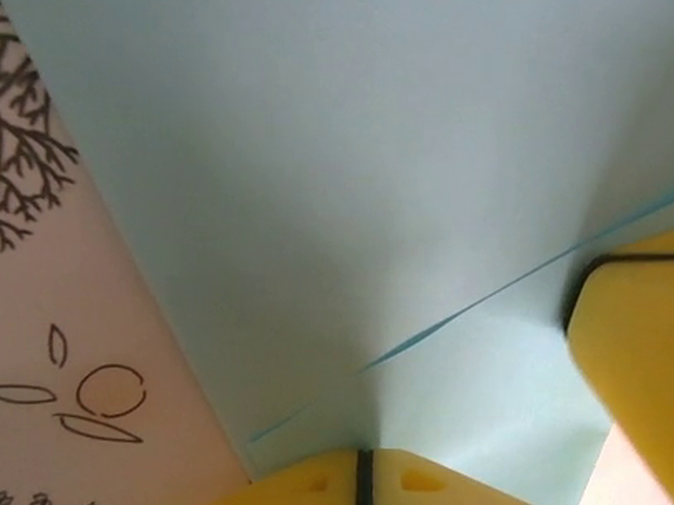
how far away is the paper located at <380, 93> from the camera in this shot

7 cm

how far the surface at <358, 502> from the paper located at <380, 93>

5 cm

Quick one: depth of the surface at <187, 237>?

7 cm

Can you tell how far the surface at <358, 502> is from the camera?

7 cm

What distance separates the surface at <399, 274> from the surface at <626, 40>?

4 cm

